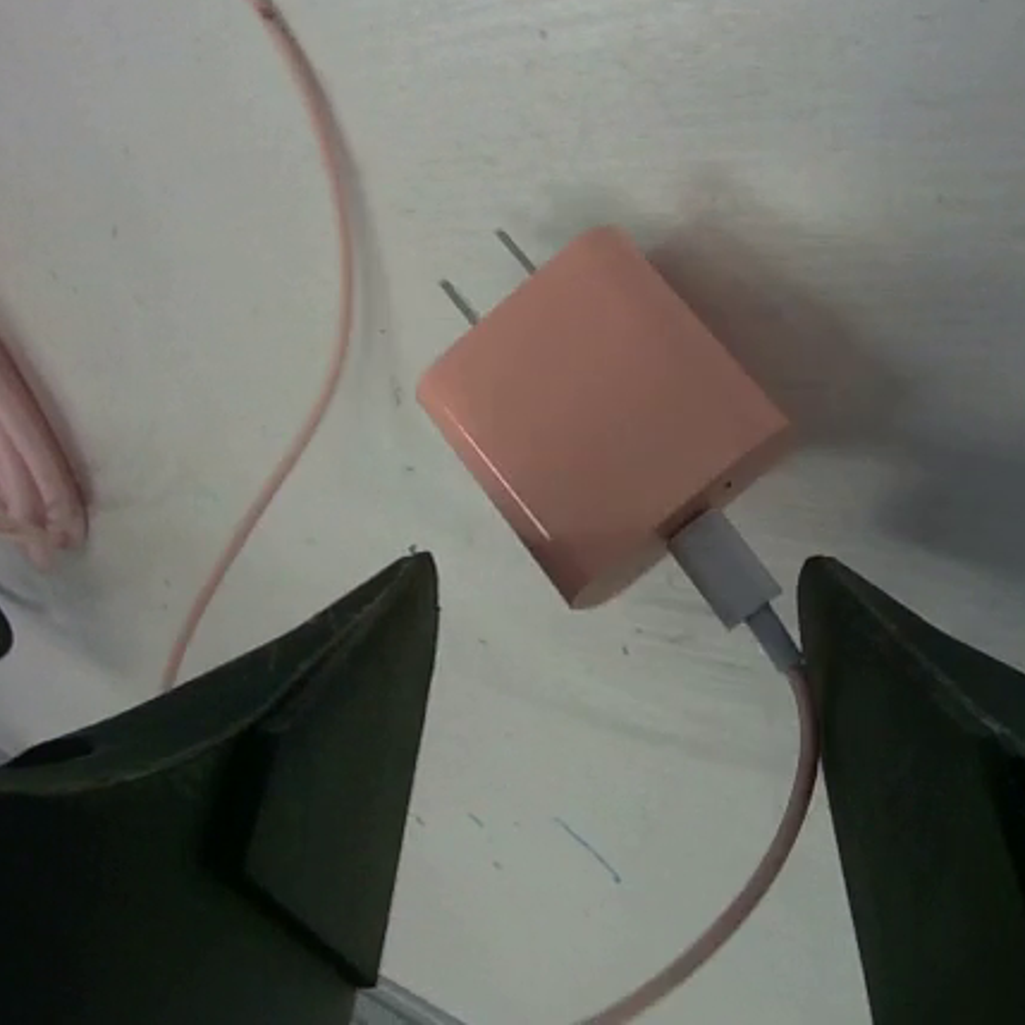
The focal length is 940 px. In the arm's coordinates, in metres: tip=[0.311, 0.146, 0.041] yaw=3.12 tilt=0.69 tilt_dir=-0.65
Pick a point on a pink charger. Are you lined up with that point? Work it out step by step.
Pink charger: pixel (598, 414)
Where the gripper would land if lowered straight down: (617, 579)
Gap right in the picture: about -0.001 m
Gap up in the picture: about 0.030 m
Picture right, in the arm's axes = (cos(yaw), sin(yaw)) = (cos(3.12), sin(3.12)) = (-1.000, 0.022)
Picture up, in the arm's axes = (-sin(yaw), cos(yaw)) = (-0.022, -1.000)
Move = gap right * picture right + gap up * picture up = -0.001 * (-1.000, 0.022) + 0.030 * (-0.022, -1.000) = (0.000, -0.030) m
Goal = tip + move = (0.311, 0.146) + (0.000, -0.030) = (0.311, 0.116) m
Distance to move = sqrt(0.000^2 + (-0.030)^2) = 0.030 m
Lined up (within 0.02 m)? 0.030 >= 0.02, so no
